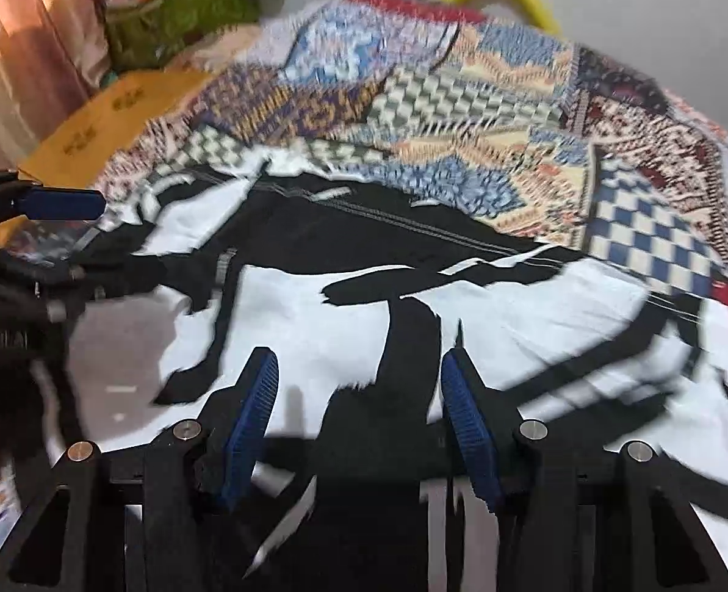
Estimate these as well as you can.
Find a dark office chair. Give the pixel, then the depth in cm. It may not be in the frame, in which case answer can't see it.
can't see it

Find a patchwork bedspread. Give the pixel, then the depth in cm. It may not be in the frame, in which case answer can't see it.
(460, 106), 35 cm

What depth does the camera see the surface at (188, 507) at (cm)?
5 cm.

